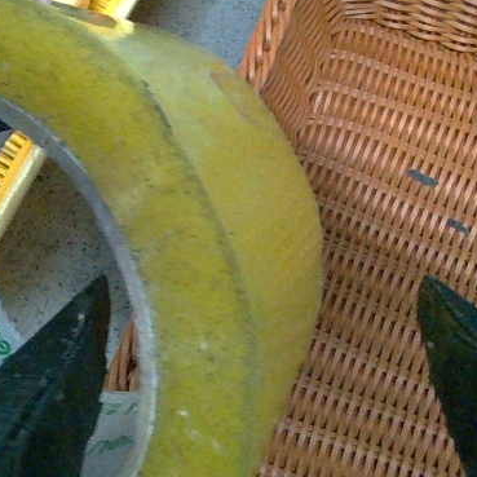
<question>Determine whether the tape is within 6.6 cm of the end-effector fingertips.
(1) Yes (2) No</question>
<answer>(1) Yes</answer>
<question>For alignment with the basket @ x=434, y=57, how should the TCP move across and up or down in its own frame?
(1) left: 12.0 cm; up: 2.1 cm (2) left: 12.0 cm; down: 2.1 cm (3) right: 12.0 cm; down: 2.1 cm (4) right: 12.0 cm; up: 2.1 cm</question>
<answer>(3) right: 12.0 cm; down: 2.1 cm</answer>
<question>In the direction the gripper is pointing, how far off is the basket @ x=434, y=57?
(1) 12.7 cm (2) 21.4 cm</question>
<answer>(2) 21.4 cm</answer>
